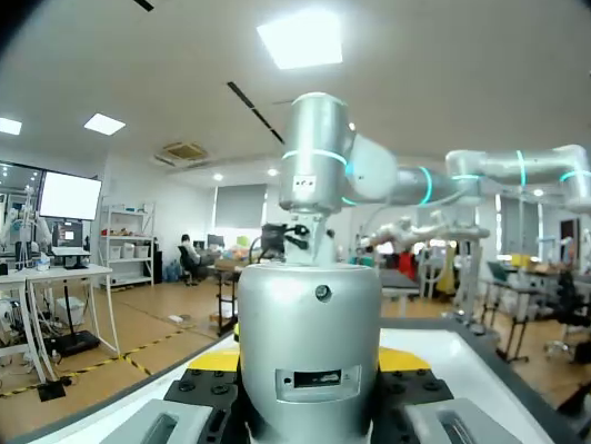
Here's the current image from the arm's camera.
### Quick one: depth of the point at (x=442, y=112)? In meters, please.
I'd estimate 2.22 meters.

### Between the point at (x=160, y=114) and the point at (x=211, y=282), which is at greater depth?
It's the point at (x=211, y=282).

### how far away is the point at (x=210, y=106) from the camera in this shot
In meters, please.
Somewhere near 2.57 meters.

### Give the depth of the point at (x=140, y=264) relative to the camera. In meters, please.
4.19 meters, roughly.

